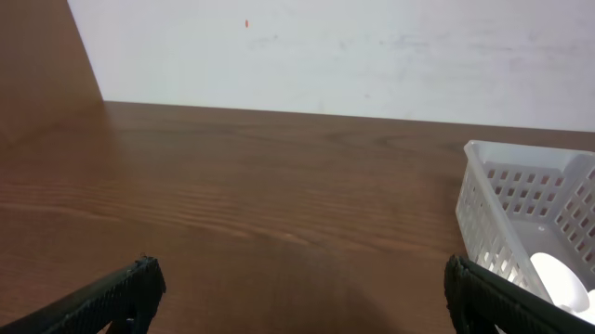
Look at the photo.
Question: side-to-side offset of the white basket at (525, 205) from fingertips
Answer: Right 0.257 meters

Question: Quick check: fingertips to the white basket at (525, 205), along the approach axis, how far?
Answer: 0.216 meters

